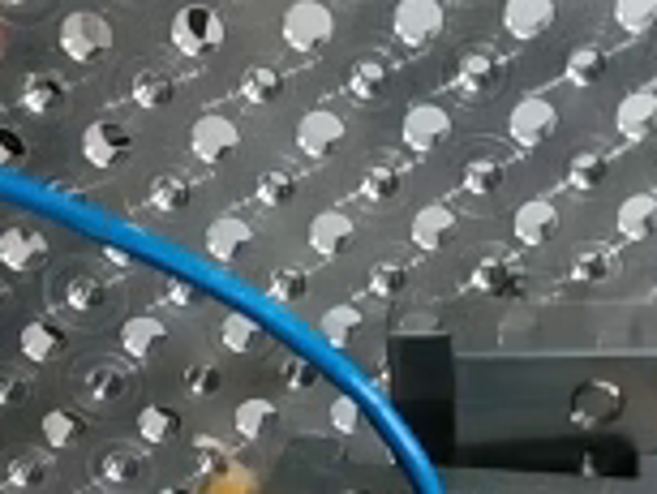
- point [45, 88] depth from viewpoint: 0.251 m
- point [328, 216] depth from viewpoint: 0.255 m
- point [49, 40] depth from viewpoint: 0.246 m
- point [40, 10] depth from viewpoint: 0.244 m
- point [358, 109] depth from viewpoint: 0.246 m
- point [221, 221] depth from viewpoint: 0.257 m
